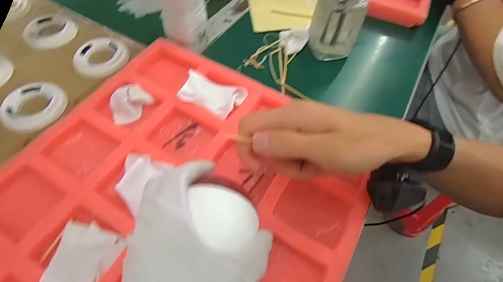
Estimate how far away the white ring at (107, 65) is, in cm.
39.1
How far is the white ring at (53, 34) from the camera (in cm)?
42.4
